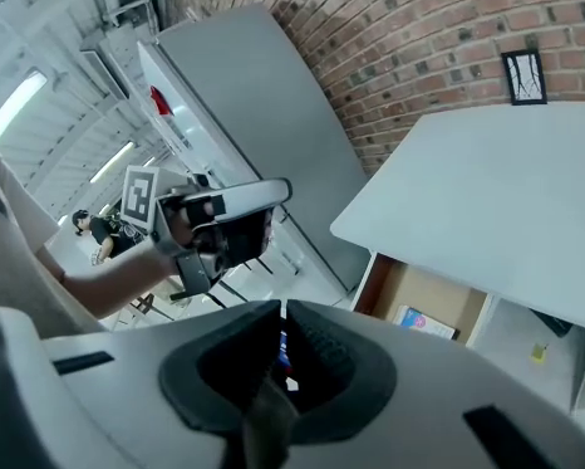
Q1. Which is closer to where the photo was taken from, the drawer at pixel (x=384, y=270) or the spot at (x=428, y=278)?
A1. spot at (x=428, y=278)

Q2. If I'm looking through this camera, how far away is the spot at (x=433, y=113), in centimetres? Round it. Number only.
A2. 52

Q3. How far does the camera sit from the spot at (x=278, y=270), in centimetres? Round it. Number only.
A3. 170

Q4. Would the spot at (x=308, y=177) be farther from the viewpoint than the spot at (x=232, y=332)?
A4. yes

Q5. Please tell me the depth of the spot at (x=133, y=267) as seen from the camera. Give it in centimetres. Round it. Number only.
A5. 20

